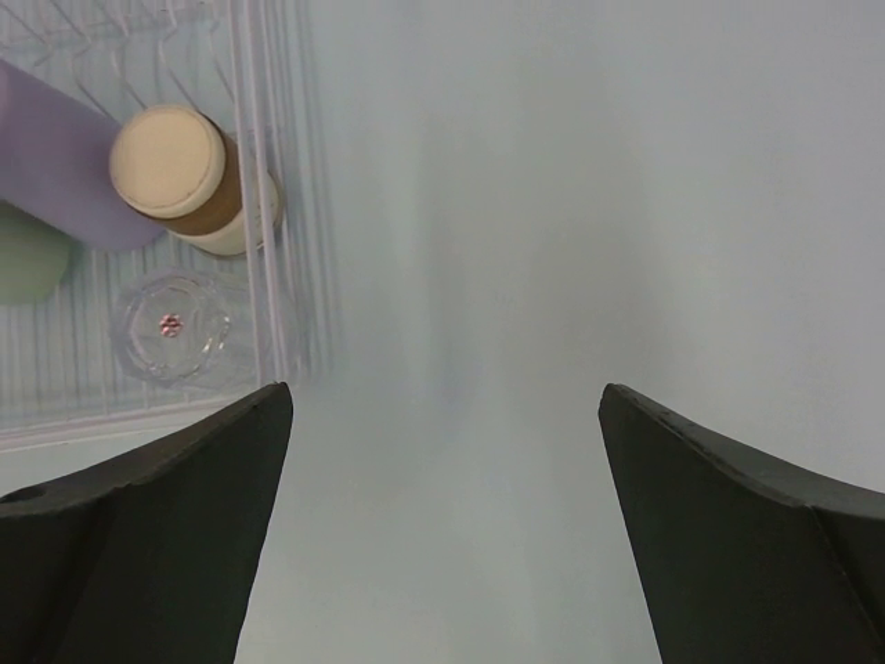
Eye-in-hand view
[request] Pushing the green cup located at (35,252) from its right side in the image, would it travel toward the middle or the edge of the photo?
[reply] The edge.
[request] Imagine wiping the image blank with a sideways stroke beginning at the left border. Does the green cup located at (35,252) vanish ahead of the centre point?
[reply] Yes.
